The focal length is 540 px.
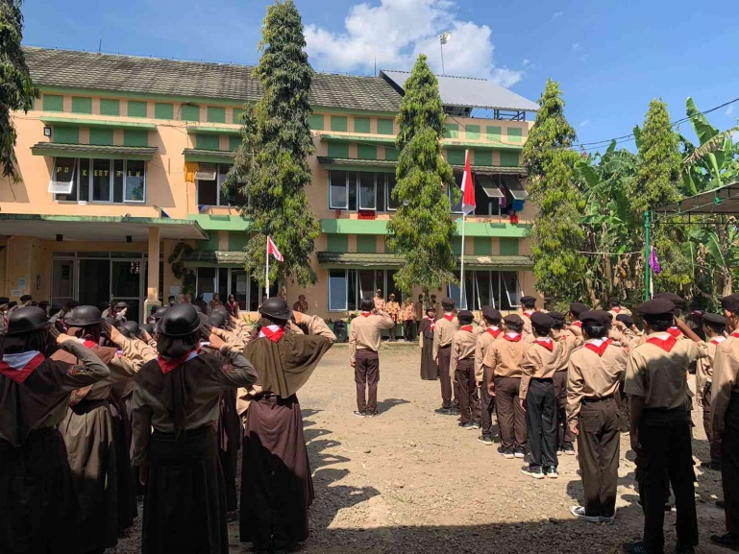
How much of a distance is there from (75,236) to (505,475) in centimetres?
1672

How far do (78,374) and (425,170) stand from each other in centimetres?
1672

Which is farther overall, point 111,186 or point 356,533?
point 111,186

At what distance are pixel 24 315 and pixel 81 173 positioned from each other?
706 inches

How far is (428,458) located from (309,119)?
16566 millimetres

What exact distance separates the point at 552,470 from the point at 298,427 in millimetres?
3294

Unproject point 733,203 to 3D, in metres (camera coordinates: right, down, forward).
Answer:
(8.12, -1.65, 12.14)

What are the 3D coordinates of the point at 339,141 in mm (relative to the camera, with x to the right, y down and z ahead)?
(-1145, -5200, 20874)

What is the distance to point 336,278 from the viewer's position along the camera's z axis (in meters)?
20.9

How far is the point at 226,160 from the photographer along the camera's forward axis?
19.4m

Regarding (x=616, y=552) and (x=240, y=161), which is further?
(x=240, y=161)

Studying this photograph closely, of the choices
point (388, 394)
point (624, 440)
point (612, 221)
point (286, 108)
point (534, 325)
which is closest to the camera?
point (534, 325)

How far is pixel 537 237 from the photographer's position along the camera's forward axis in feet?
66.5

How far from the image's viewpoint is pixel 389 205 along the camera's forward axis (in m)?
21.6

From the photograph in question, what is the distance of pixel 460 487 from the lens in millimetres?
5899

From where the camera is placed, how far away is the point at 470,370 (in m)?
8.38

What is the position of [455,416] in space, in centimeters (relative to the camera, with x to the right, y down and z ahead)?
(146, 236, 922)

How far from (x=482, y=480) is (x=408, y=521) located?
1.39 meters

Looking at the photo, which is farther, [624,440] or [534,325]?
[624,440]

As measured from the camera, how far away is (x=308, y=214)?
18.2 m

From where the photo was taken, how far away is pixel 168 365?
11.3 feet

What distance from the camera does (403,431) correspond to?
8141 mm

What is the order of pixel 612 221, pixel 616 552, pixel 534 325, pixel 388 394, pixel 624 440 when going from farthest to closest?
pixel 612 221, pixel 388 394, pixel 624 440, pixel 534 325, pixel 616 552
